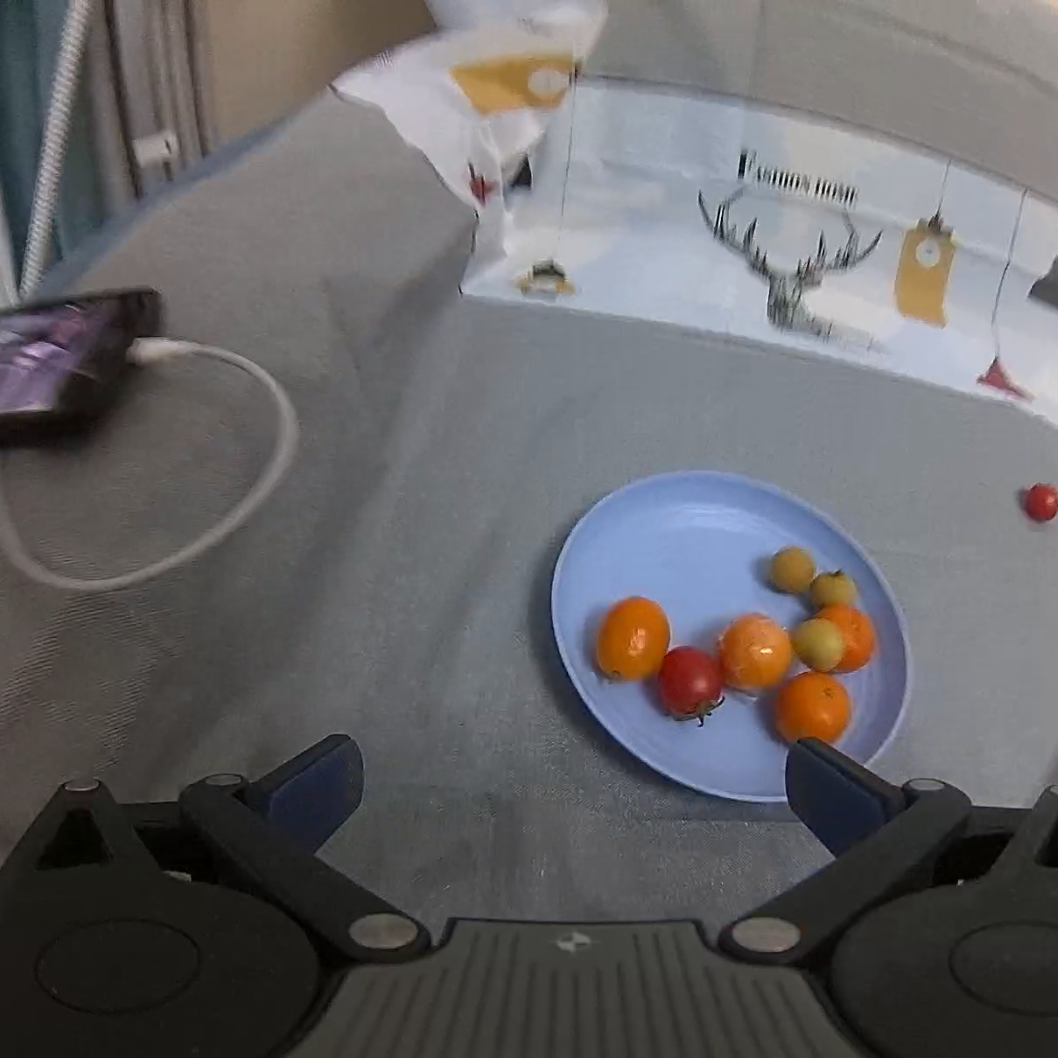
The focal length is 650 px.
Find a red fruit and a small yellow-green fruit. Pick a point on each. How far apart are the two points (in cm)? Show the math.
Red fruit: at (687, 681), depth ≈ 29.4 cm
Small yellow-green fruit: at (818, 641), depth ≈ 30.2 cm
Gap across the image ≈ 6.9 cm
Depth gap = 30.2 - 29.4 = 0.8 cm
Total distance = √(gap across the image² + depth gap²) = √(6.9² + 0.8²) = 6.9 cm
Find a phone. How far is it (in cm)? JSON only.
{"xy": [55, 353], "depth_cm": 16.6}
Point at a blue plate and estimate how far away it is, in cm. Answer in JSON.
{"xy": [692, 539], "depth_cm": 36.6}
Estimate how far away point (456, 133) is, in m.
0.42
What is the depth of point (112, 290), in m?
0.20
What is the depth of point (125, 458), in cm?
17.7
